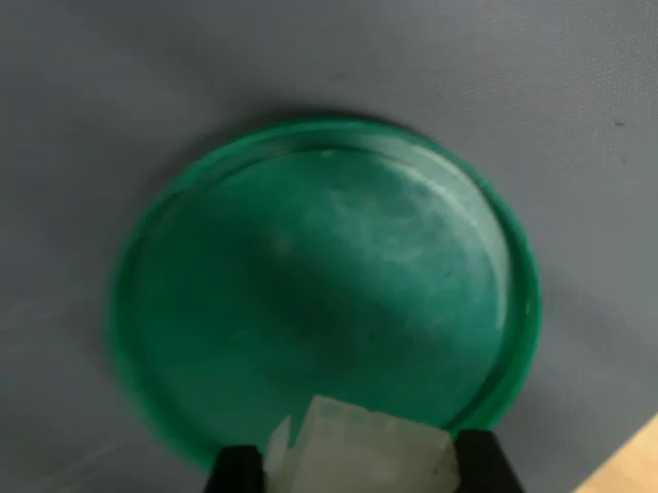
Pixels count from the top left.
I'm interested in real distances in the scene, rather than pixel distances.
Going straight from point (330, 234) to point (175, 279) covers 0.033 m.
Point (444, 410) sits 0.142 m from the camera.
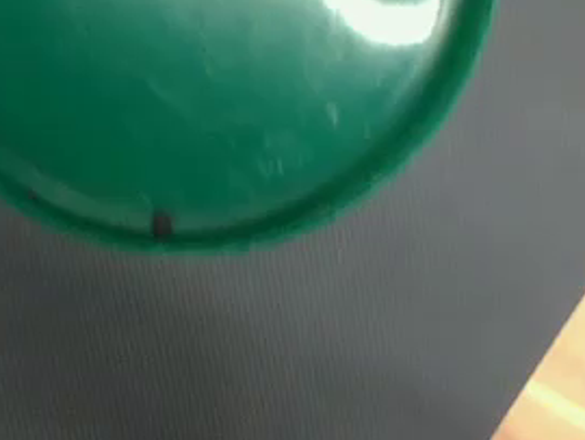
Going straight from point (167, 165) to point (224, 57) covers 0.018 m.
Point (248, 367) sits 0.203 m from the camera.
